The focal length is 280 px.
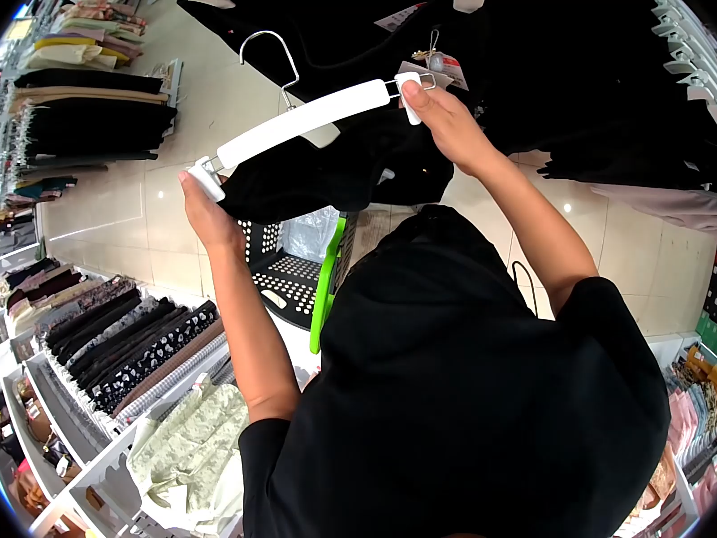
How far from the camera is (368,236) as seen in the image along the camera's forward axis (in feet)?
4.295

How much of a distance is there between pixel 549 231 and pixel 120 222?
2.743 meters

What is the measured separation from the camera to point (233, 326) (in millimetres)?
317

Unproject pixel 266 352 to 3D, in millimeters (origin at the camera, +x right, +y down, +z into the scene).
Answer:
(-120, 108, 335)

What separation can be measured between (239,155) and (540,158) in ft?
3.927

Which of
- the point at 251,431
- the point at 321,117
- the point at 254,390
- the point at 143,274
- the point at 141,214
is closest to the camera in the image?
the point at 321,117

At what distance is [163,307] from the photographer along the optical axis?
1.411 meters

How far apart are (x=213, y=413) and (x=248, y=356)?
773 millimetres

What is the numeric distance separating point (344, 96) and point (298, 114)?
0.169 feet

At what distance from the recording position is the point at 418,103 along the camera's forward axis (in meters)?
0.231

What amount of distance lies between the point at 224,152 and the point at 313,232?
3.278ft

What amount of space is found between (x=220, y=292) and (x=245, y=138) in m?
0.186

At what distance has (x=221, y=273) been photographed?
0.302 meters

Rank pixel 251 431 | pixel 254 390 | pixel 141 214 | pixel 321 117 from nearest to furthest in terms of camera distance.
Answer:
pixel 321 117
pixel 251 431
pixel 254 390
pixel 141 214

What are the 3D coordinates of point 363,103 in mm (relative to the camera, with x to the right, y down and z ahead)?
(5, -170, 249)

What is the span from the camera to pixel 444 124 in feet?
0.765

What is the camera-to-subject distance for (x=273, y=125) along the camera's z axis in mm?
258

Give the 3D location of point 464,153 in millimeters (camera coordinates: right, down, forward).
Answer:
(106, -115, 245)

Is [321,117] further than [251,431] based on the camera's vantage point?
No

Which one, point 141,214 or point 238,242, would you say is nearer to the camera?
point 238,242

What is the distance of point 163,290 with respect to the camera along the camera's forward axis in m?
1.694

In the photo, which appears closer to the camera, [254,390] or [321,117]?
[321,117]

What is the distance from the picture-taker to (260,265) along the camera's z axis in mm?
1130
